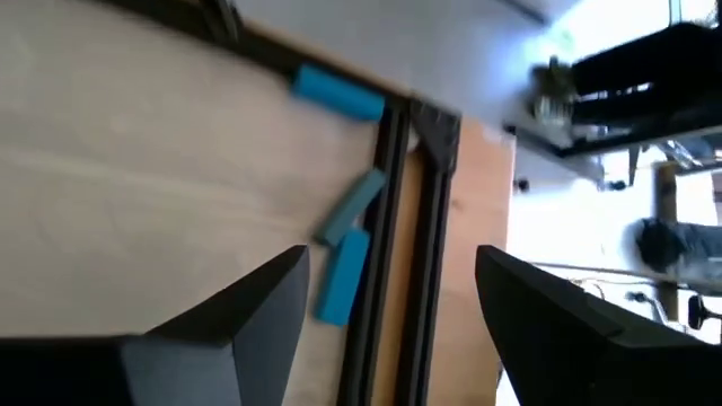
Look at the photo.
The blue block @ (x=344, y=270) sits 19 cm from the gripper's fingertips.
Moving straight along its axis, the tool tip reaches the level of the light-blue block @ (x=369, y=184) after 19 cm.
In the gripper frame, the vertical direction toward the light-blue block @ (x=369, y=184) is down.
